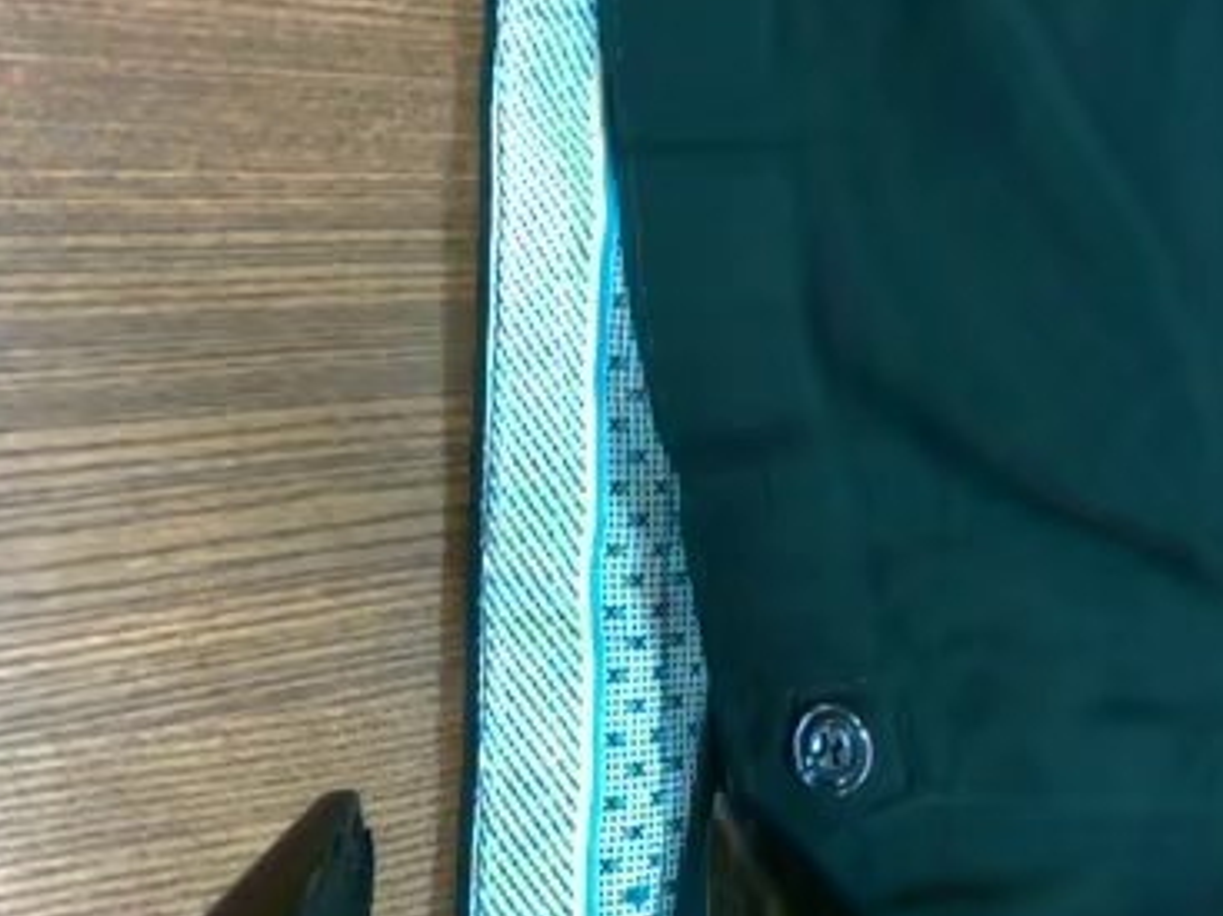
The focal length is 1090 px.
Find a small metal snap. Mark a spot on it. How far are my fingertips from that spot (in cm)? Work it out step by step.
Where the fingertips would meet: pixel (538, 845), depth ≈ 9.5 cm
Small metal snap: pixel (834, 744), depth ≈ 18.4 cm
Forward = object depth - fingertip depth = 18.4 - 9.5 = 8.9 cm
Right of the fingertips ≈ 5.0 cm
Down from the fingertips ≈ 1.4 cm
Total distance = √(forward² + right² + down²) = √(8.9² + 5.0² + 1.4²) = 10.3 cm
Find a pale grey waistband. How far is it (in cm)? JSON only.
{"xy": [564, 494], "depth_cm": 17.0}
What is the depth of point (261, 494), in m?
0.155
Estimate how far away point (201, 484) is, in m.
0.151
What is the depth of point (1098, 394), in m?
0.213
